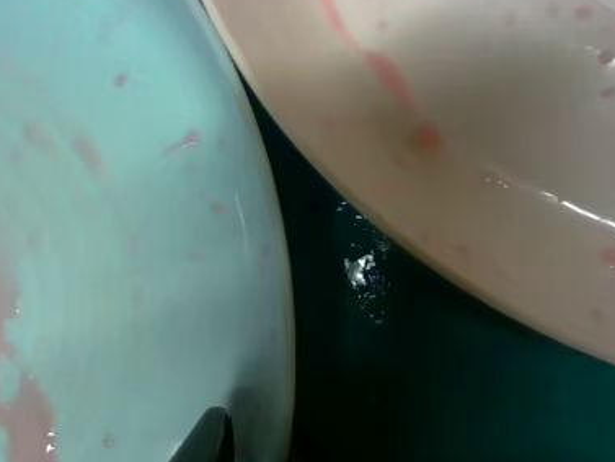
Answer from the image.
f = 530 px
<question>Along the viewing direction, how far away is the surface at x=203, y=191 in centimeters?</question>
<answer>9.9 cm</answer>
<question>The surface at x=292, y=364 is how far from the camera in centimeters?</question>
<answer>9.6 cm</answer>
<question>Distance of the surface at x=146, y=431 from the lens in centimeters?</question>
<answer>10.3 cm</answer>
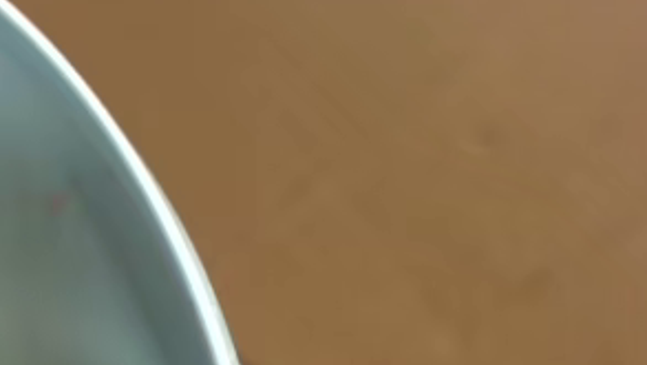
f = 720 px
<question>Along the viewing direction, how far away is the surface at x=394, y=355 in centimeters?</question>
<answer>50.3 cm</answer>
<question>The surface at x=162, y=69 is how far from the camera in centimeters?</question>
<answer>41.7 cm</answer>
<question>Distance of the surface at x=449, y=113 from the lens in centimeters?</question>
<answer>40.4 cm</answer>
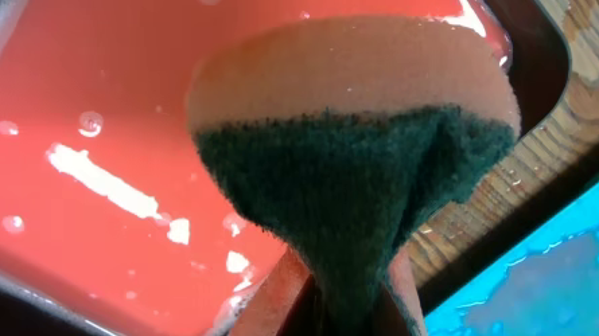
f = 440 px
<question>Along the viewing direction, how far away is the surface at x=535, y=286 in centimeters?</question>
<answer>26.2 cm</answer>
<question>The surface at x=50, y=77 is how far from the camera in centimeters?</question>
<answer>19.0 cm</answer>
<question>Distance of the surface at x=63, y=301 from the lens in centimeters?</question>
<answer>24.3 cm</answer>
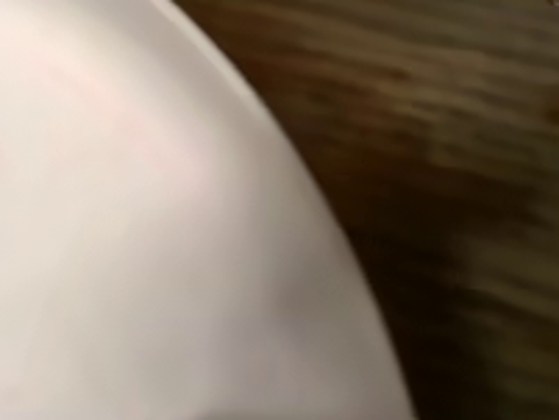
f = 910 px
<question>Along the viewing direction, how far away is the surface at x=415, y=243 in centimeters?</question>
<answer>13.0 cm</answer>
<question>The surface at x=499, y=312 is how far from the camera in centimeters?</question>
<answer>12.6 cm</answer>
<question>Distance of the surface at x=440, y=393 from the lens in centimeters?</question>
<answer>12.7 cm</answer>
